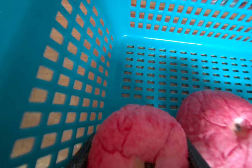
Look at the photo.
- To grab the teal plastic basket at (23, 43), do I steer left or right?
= left
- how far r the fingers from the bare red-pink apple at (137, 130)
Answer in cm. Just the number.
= 2.6
